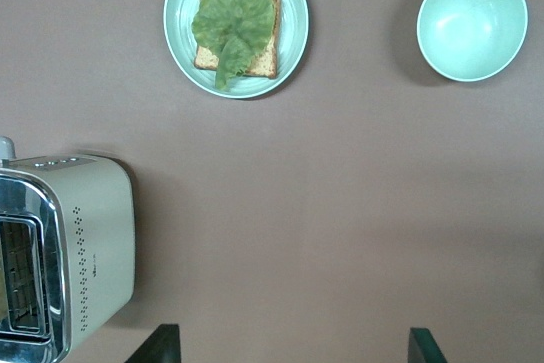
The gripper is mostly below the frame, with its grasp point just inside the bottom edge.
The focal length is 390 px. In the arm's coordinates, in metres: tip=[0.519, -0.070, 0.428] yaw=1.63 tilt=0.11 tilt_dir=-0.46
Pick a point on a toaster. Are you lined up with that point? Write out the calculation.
Toaster: pixel (66, 243)
Spot straight below the gripper: (328, 191)
Error right in the picture ≈ -0.303 m
Error up in the picture ≈ -0.034 m
Picture right, in the arm's axes = (cos(yaw), sin(yaw)) = (cos(1.63), sin(1.63)) = (-0.059, 0.998)
Picture up, in the arm's axes = (-sin(yaw), cos(yaw)) = (-0.998, -0.059)
Move = error right · picture right + error up · picture up = -0.303 · (-0.059, 0.998) + (-0.034) · (-0.998, -0.059) = (0.052, -0.300) m
New position = tip + move = (0.519, -0.070) + (0.052, -0.300) = (0.571, -0.370) m
Length of the move = √(0.052² + (-0.300)²) = 0.304 m
Lined up (within 0.02 m)? 0.304 ≥ 0.02, so no
